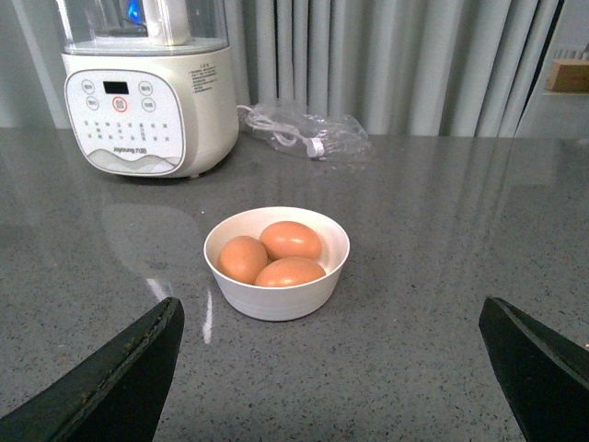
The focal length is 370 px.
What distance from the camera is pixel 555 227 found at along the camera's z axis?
41.2 cm

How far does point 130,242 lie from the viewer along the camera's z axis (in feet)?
1.272

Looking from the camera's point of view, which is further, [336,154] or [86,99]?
[336,154]

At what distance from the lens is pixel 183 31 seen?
1.452ft

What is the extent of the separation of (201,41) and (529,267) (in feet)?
1.558

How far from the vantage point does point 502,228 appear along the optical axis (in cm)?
41.2

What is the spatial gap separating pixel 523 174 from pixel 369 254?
0.338 metres

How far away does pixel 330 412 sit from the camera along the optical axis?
225mm

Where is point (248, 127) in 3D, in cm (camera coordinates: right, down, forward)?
(-8.9, -18.9, 70.7)

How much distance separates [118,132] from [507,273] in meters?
0.467

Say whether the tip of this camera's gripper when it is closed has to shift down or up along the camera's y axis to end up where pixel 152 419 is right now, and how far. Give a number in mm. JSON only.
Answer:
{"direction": "down", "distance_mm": 23}

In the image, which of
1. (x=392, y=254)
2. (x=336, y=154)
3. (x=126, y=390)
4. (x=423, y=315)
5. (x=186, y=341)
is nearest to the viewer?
(x=126, y=390)

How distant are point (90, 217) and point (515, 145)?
697 millimetres

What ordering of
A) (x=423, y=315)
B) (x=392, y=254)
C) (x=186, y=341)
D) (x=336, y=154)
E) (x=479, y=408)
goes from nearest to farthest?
(x=479, y=408)
(x=186, y=341)
(x=423, y=315)
(x=392, y=254)
(x=336, y=154)

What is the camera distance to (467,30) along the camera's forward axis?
0.630m

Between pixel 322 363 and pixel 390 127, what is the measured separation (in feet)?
1.913

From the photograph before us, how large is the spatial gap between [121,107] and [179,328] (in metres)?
0.422

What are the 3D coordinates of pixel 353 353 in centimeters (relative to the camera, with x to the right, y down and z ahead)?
(4.2, 9.2, 26.3)

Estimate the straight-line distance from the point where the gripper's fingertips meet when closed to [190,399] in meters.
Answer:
0.176

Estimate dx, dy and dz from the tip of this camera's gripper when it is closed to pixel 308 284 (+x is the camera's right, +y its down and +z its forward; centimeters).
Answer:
(0.2, 2.0, 16.3)

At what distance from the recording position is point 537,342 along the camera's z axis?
7.8 cm

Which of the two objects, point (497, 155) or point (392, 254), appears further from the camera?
point (497, 155)

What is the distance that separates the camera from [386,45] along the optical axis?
64.4 centimetres

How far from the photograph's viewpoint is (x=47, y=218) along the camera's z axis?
434 mm

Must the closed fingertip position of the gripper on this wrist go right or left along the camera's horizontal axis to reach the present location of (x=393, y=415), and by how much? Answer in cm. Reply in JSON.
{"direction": "right", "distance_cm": 5.2}

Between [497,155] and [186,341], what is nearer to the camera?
[186,341]

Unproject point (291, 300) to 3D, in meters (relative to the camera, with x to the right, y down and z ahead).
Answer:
(-0.003, 0.055, 0.269)
